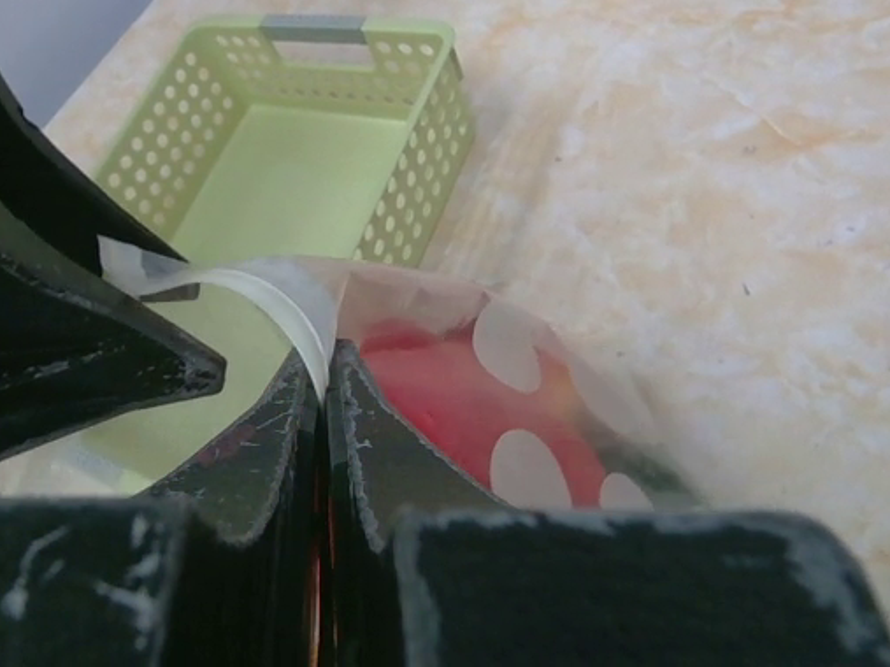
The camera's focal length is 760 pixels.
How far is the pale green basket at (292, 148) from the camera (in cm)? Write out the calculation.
Actual size ~ 22.8 cm
Edge pixels: (118, 140), (471, 140)
Size in the image = 471 - 118 = 353 px
Depth = focal length * actual size / size in the image = 760 * 22.8 / 353 = 49.1 cm
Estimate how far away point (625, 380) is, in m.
0.369
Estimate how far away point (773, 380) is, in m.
0.343
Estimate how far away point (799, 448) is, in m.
0.325
